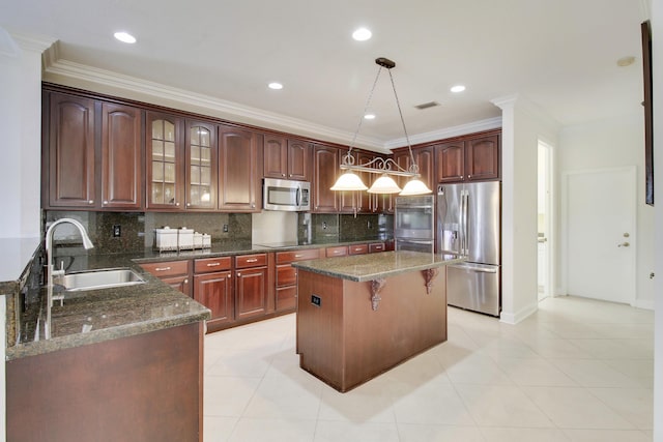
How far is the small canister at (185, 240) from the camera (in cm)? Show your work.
Endpoints: (185, 227), (185, 250)
Physical span: about 26.1 cm
Span in the image = 250 - 227 = 23 px
Focal length: about 320 px
Distance from the camera = focal length * physical span / span in the image = 320 * 26.1 / 23 = 363.1 cm
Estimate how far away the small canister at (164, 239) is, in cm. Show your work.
Endpoints: (166, 226), (166, 251)
Physical span: about 27.2 cm
Span in the image = 251 - 226 = 25 px
Distance from the camera = focal length * physical span / span in the image = 320 * 27.2 / 25 = 348.2 cm
